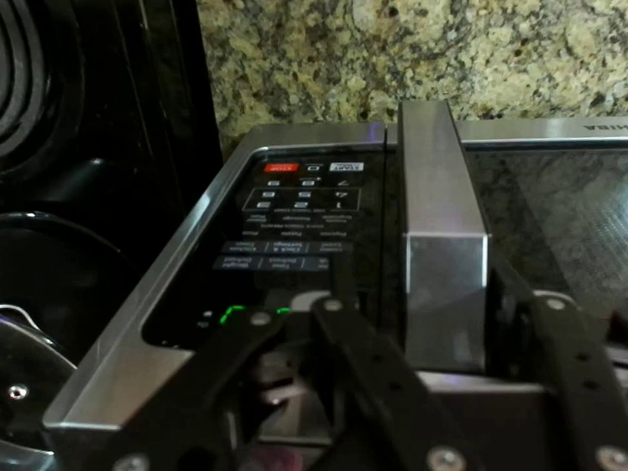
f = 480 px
please estimate depth for pixel (x=455, y=392)
Measure in cm. 9.5 centimetres
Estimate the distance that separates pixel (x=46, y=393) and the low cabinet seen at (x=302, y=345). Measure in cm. Not visible
Find the upright steel handle. Give the pixel, then the depth in cm. (x=441, y=190), 17.2 centimetres
Locate a control panel and estimate the distance from the camera (cm). (x=301, y=216), 24.2 centimetres
Estimate the camera's range to pixel (x=240, y=125). Measure in cm. 39.1 centimetres
